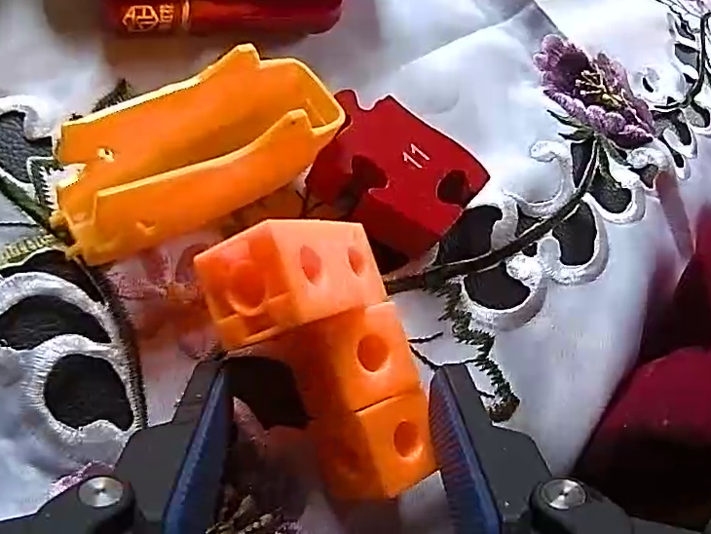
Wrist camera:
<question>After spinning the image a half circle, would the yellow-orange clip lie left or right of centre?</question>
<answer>right</answer>
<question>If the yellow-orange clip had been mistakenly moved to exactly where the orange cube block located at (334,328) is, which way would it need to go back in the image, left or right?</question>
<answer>left</answer>
